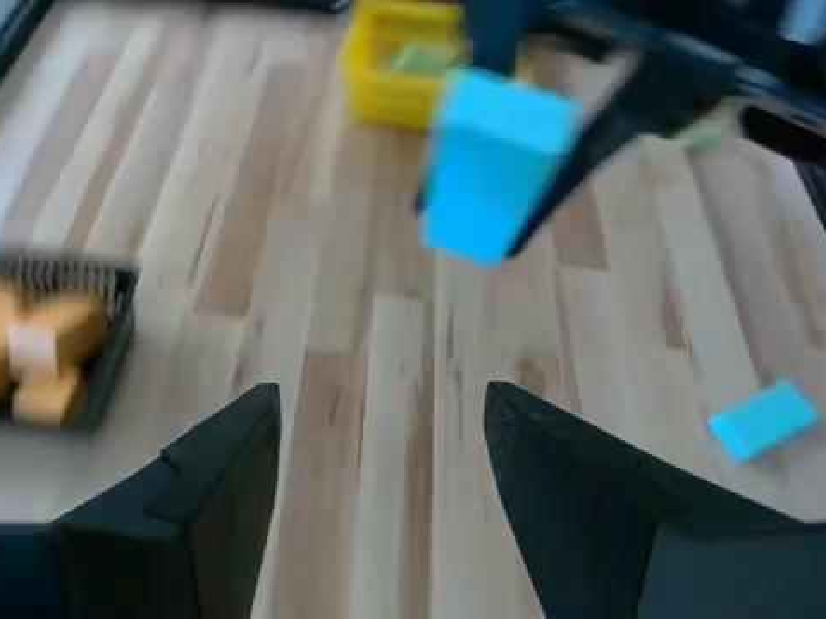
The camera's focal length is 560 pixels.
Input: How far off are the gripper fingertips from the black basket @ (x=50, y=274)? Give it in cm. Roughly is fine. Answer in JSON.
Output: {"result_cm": 32}
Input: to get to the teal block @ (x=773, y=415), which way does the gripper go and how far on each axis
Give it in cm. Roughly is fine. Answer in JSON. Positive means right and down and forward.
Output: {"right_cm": 26, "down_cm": 12, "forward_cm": 21}
